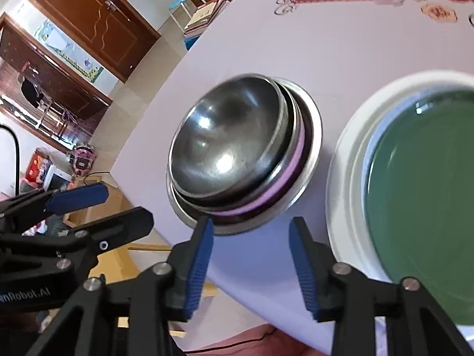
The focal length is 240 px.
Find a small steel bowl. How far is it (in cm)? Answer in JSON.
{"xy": [229, 142], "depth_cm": 18.9}
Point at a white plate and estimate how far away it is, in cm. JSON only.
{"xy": [351, 241], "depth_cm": 15.4}
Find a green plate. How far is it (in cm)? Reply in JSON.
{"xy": [442, 209], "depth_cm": 12.0}
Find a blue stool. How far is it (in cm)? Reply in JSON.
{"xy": [181, 2], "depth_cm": 193.3}
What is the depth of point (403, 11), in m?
0.243
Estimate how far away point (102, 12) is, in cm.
240.3
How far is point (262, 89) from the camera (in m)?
0.179
